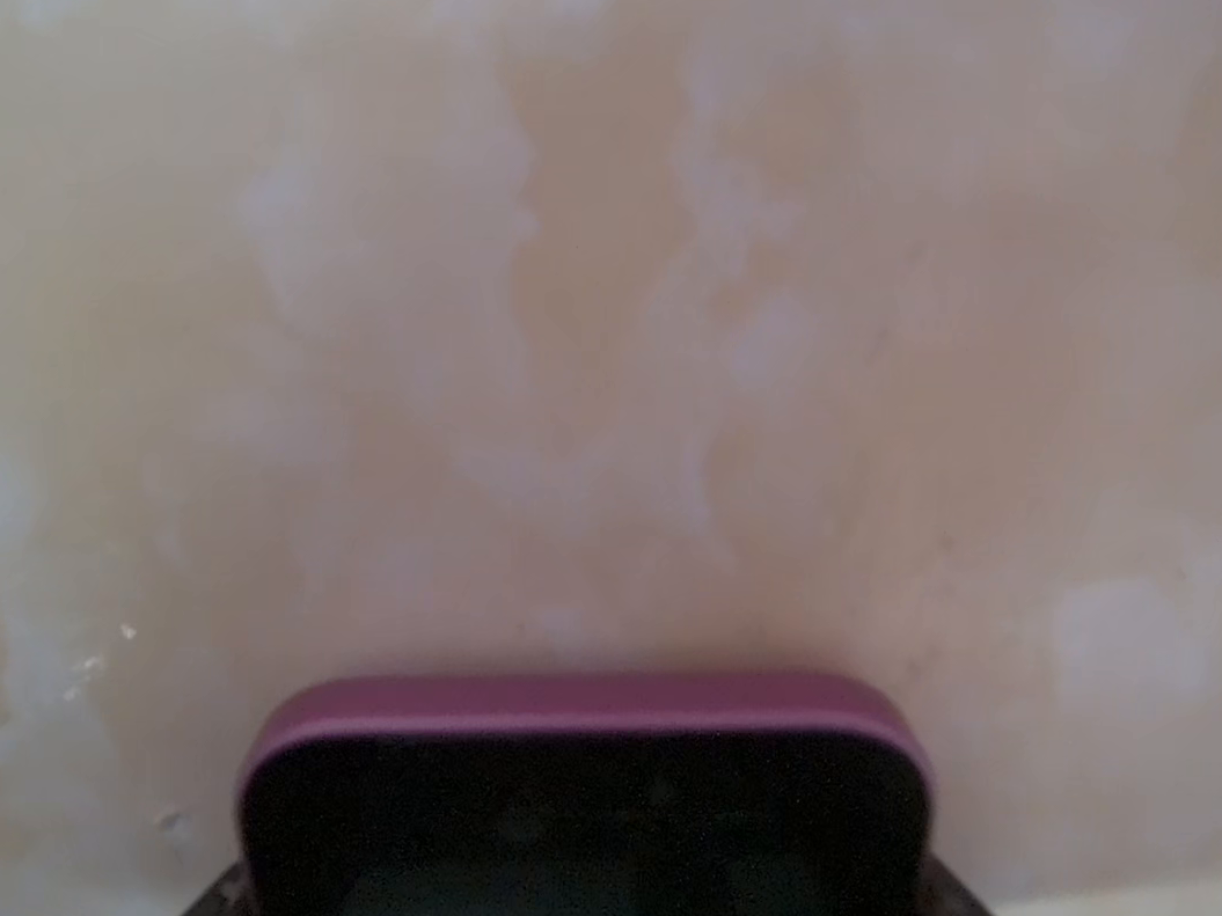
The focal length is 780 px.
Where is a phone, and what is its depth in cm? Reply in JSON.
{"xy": [585, 884], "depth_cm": 8.0}
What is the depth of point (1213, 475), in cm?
7.7
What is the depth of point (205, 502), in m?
0.078
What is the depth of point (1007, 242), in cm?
7.0
